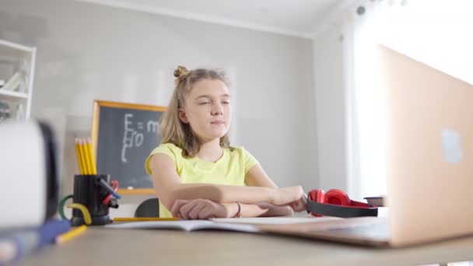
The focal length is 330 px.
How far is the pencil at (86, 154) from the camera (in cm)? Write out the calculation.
Edge pixels: (84, 138), (91, 174)
True span across the line of sight ≈ 6.1 cm
Apparent span = √((91 - 84)² + (174 - 138)²) = 37 px
Depth = focal length × true span / apparent span = 330 × 6.1 / 37 = 54.4 cm
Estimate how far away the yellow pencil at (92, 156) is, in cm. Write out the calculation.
Edge pixels: (88, 138), (95, 174)
True span across the line of sight ≈ 6.3 cm
Apparent span = √((95 - 88)² + (174 - 138)²) = 37 px
Depth = focal length × true span / apparent span = 330 × 6.3 / 37 = 56.2 cm
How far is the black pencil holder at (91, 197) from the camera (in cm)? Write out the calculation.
Edge pixels: (95, 174), (95, 225)
True span across the line of sight ≈ 8.3 cm
Apparent span = 225 - 174 = 51 px
Depth = focal length × true span / apparent span = 330 × 8.3 / 51 = 53.7 cm
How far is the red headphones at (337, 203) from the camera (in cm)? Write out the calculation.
Edge pixels: (305, 203), (378, 207)
True span across the line of sight ≈ 12.9 cm
Apparent span = √((378 - 305)² + (207 - 203)²) = 73 px
Depth = focal length × true span / apparent span = 330 × 12.9 / 73 = 58.3 cm
